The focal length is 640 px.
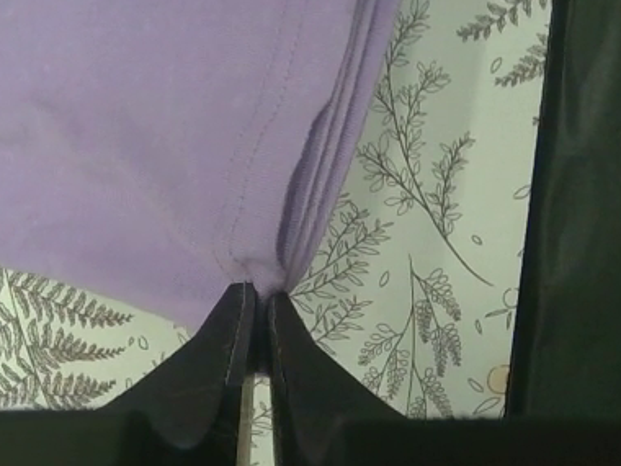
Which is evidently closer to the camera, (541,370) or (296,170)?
(296,170)

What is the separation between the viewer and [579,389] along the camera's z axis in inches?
9.07

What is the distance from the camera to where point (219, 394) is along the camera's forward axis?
8.5 centimetres

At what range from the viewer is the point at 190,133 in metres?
0.202

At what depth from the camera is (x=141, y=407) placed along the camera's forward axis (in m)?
0.078

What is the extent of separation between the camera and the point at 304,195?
190 mm

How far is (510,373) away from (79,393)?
155 millimetres

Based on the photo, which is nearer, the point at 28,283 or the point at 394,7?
the point at 394,7

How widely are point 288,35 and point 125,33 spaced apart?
0.054 metres

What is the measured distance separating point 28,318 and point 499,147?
0.175 metres

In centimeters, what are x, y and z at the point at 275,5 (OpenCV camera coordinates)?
(-1.1, -7.0, 19.7)

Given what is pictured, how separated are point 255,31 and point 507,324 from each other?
13.0 centimetres

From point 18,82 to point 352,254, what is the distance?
126 millimetres

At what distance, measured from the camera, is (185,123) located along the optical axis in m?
0.202

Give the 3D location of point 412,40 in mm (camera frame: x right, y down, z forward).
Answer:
(33, -63, 213)

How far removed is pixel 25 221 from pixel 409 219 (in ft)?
0.433

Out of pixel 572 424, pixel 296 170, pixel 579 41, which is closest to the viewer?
pixel 572 424

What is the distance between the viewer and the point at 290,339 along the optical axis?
108 mm

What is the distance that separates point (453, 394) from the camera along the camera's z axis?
0.230 meters

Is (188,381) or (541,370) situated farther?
(541,370)

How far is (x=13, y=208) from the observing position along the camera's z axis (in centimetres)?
21.4

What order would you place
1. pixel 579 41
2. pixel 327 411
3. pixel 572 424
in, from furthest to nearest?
pixel 579 41 → pixel 327 411 → pixel 572 424

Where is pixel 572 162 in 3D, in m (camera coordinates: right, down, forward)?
(0.087, -0.023, 0.219)
